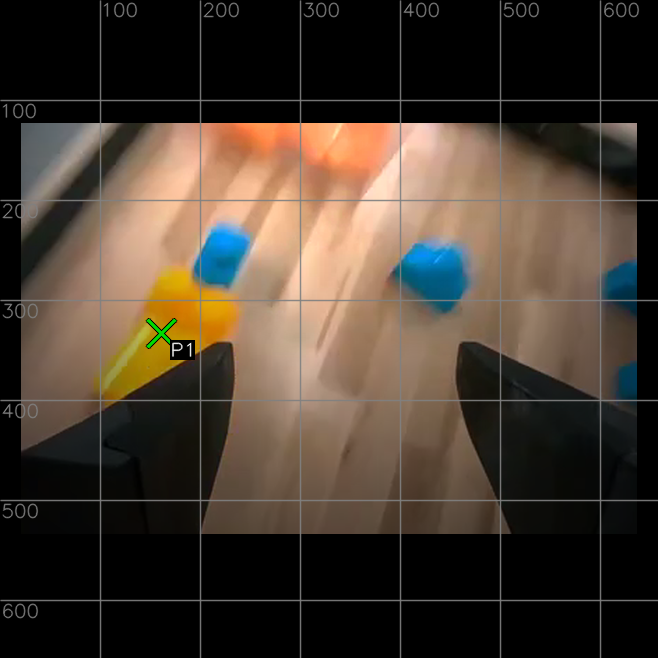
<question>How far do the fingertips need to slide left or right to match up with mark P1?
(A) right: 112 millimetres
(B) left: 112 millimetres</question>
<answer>B</answer>
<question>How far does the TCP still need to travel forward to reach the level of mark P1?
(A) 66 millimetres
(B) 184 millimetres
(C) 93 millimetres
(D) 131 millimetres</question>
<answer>B</answer>
